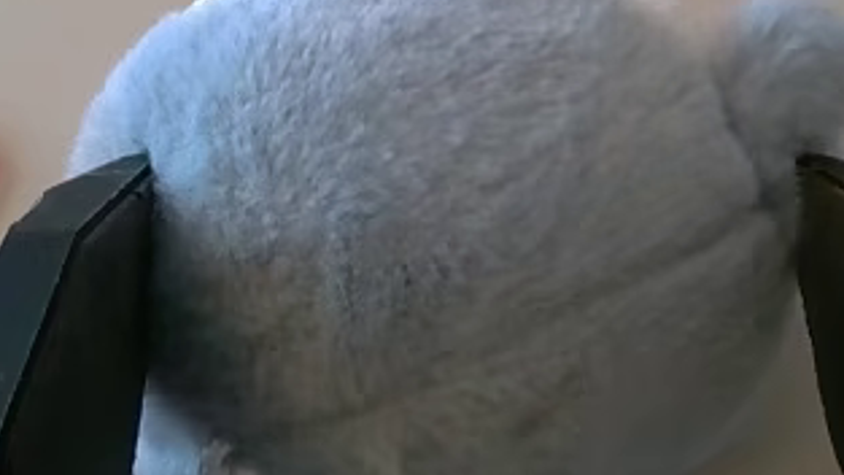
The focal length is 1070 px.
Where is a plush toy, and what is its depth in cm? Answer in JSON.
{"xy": [435, 217], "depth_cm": 11.6}
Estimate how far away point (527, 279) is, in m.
0.118
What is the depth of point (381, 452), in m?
0.117
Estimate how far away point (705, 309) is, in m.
0.121
